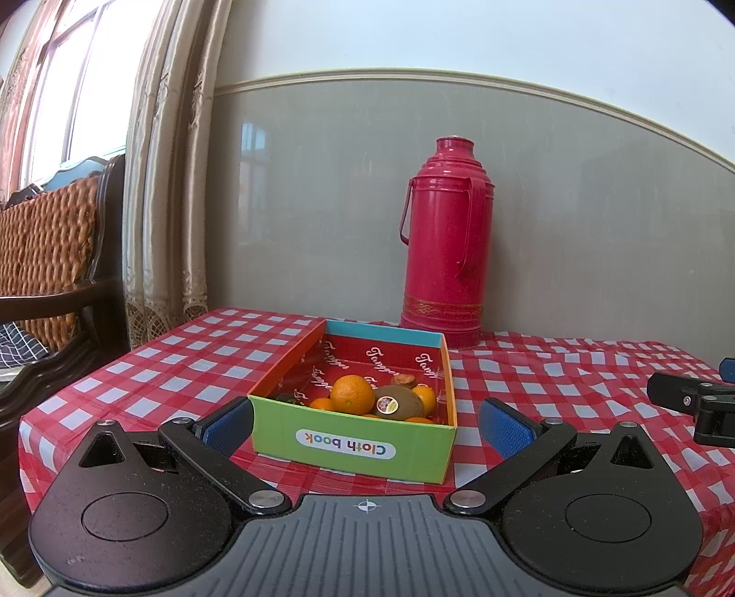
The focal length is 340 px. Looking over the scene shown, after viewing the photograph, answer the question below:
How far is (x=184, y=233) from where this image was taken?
0.66m

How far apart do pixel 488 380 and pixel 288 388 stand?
10.55 inches

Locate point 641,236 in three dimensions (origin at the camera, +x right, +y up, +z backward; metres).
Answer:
(0.628, 0.185, -0.583)

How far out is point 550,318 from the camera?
66.2 cm

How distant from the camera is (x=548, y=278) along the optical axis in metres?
0.65

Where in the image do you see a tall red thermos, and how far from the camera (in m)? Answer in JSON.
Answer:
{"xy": [445, 271], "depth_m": 0.527}

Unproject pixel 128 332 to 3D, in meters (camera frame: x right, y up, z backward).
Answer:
(-0.557, -0.035, -0.661)

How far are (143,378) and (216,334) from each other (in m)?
0.19

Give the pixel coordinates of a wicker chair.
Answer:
(46, 256)

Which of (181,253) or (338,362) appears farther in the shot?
(181,253)

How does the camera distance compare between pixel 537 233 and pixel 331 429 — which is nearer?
pixel 331 429

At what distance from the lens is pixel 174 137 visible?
0.58 meters

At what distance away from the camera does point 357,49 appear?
1.961ft

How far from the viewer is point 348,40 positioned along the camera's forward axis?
594mm

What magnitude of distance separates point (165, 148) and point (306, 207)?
34.5 cm

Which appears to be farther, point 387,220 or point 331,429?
point 387,220

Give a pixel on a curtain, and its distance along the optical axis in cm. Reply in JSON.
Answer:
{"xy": [161, 183], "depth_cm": 58.0}

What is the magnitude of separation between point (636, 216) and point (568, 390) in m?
0.49

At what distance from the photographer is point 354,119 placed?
632 millimetres

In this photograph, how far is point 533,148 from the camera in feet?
1.93

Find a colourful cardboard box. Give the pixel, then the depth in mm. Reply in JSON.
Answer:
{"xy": [353, 448], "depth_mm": 245}

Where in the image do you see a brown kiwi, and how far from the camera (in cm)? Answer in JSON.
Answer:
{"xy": [398, 404], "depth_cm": 29.5}
